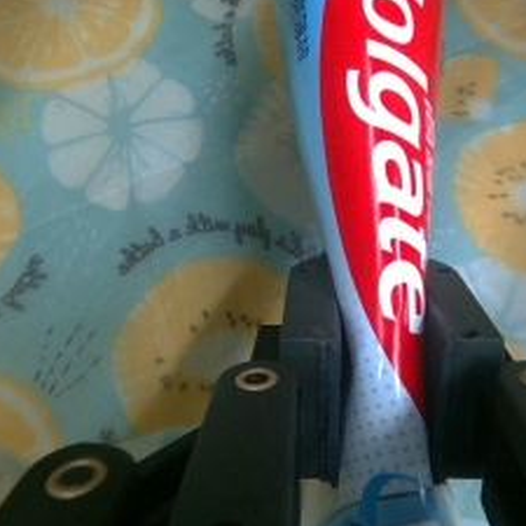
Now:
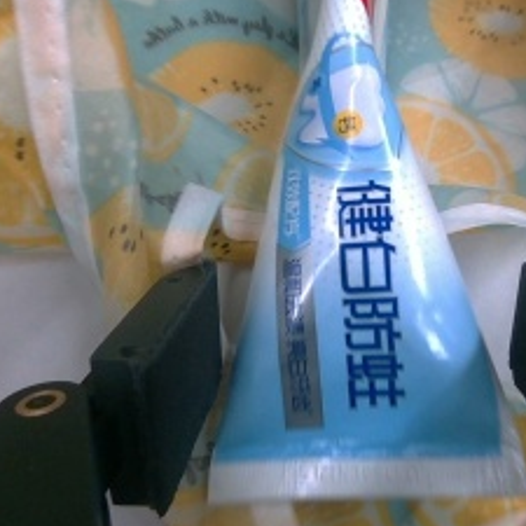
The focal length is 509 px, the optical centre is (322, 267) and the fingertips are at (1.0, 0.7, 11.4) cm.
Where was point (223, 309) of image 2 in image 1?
out of view
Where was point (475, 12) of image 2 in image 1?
[509, 184]
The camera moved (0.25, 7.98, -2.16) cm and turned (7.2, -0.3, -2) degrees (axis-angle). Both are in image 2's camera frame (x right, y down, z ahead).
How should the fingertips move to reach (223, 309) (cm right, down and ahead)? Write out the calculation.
Same point in image 1: out of view, so can't triangulate
Depth by eye ~ 10.6 cm
Right of the camera = (x - centre x) * depth / focal length = (223 - 322) * 10.6 / 509 = -2.1 cm
Down from the camera = (y - centre y) * depth / focal length = (309 - 267) * 10.6 / 509 = 0.9 cm
From the fingertips = (right, down, depth) - fingertips = (-2.1, 0.9, 10.6) - (1.0, 0.7, 11.4) = (-3.1, 0.2, -0.8) cm
Between the fingers? maybe
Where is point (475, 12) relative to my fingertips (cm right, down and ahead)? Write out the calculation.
Same point in image 1: (509, 184)
Lens distortion: small
Without the rotation = (509, 184) rotated by (-7.2, 0.3, 2) degrees = (511, 255)
Shift in y = 255 - 12 = 243 px
Pixels from centre = 255 - 267 = -12 px
Depth = (focal length * move down - pixels from centre * move ahead) / shift = (509 * 7.98 - (-12) * (-2.16)) / 243 = (4061.82 - 25.92) / 243 = 4035.9 / 243 = 16.6 cm
Right of the camera = (x - centre x) * depth / focal length = (475 - 322) * 16.6 / 509 = 5.0 cm
Down from the camera = (y - centre y) * depth / focal length = (12 - 267) * 16.6 / 509 = -8.3 cm
From the fingertips = (right, down, depth) - fingertips = (5.0, -8.3, 16.6) - (1.0, 0.7, 11.4) = (4.0, -9.0, 5.2) cm
Between the fingers? no
